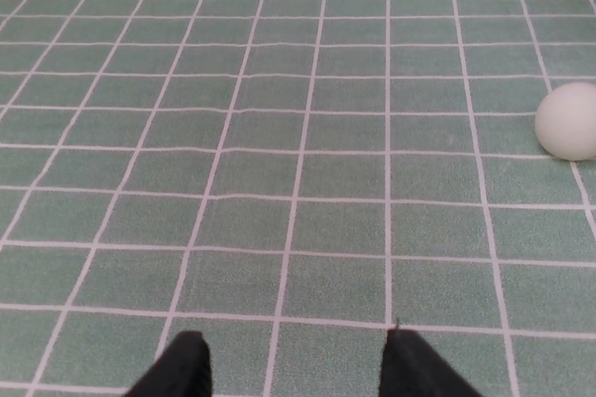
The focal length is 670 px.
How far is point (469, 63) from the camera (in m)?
0.434
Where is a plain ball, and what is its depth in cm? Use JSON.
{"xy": [578, 112], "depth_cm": 33.8}
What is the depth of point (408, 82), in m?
0.423
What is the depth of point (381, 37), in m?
0.466
